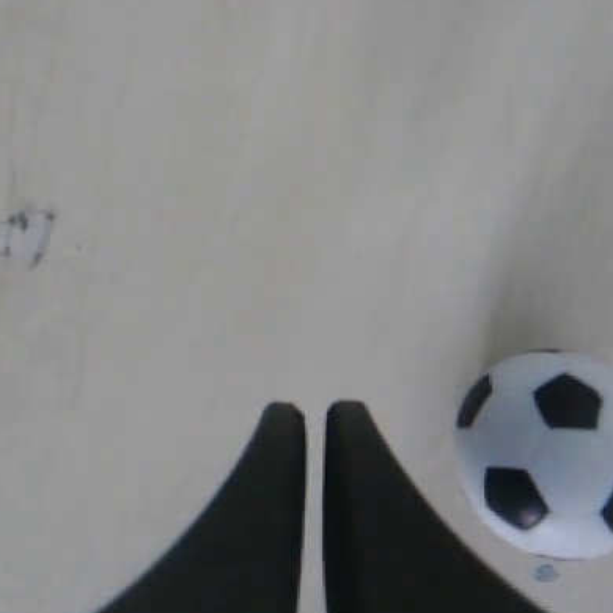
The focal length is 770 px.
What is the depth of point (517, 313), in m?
0.15
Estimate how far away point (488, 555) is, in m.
0.16
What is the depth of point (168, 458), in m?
0.15
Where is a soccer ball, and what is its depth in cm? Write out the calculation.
Location: (560, 451)
Opposite edges: (560, 351), (560, 558)
Apparent size = 558 - 351 = 207 px
Physical size: about 3.4 cm
Distance from the camera = focal length * physical size / apparent size = 770 * 3.4 / 207 = 12.6 cm
